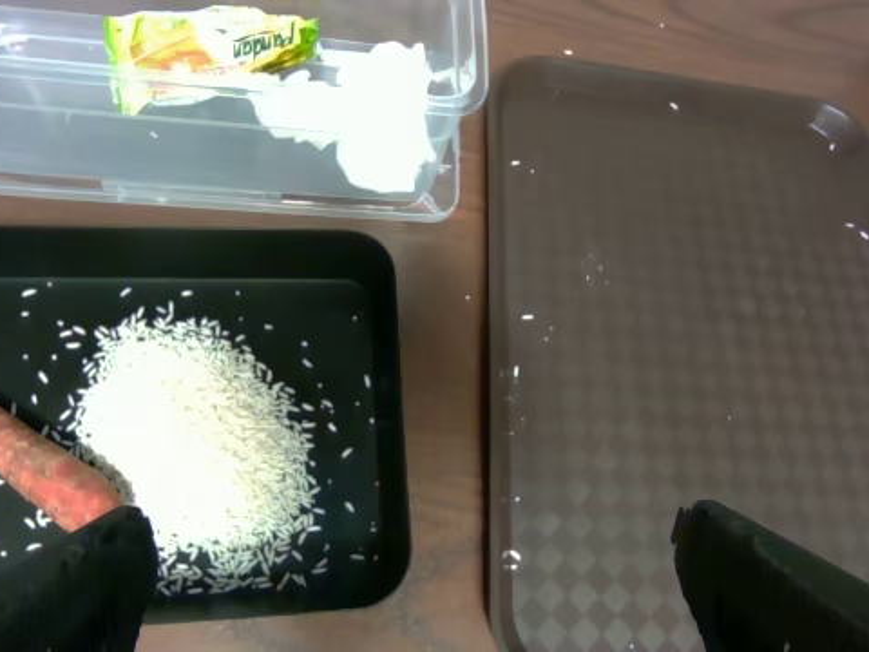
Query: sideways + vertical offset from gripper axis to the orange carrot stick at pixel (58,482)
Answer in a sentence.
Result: To line the gripper up with the orange carrot stick at pixel (58,482) in its own frame, it should move 15.9 cm to the left and 10.7 cm down.
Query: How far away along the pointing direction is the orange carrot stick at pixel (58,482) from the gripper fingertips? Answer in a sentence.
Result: Along the gripper's pointing direction, the orange carrot stick at pixel (58,482) lies ahead of the fingertips by 13.4 cm.
